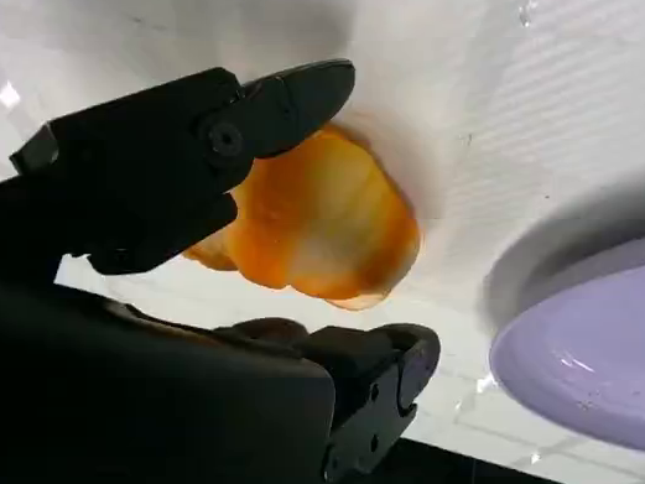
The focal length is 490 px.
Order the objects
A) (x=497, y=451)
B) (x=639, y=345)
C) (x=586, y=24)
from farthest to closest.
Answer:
(x=497, y=451) > (x=639, y=345) > (x=586, y=24)

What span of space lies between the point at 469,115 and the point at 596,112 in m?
0.03

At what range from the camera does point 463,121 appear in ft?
0.49

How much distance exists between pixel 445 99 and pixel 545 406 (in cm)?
18.2

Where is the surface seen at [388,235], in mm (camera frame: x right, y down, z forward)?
(23, -2, 172)

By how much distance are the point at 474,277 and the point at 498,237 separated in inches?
1.27

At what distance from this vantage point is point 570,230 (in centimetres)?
17.1

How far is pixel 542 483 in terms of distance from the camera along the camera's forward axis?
749 millimetres

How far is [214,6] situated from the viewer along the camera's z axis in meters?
0.14

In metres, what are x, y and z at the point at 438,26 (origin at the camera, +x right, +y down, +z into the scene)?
(0.031, -0.056, 0.128)

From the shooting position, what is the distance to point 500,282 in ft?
0.69

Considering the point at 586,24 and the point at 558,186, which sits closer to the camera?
the point at 586,24

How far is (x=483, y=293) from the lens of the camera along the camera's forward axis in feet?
0.72

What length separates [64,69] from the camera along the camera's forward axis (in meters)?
0.18

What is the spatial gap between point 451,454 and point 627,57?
76.7cm

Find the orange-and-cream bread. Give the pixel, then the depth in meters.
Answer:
(318,222), 0.156 meters

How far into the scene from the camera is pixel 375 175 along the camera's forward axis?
16.7 cm

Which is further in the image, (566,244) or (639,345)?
(639,345)
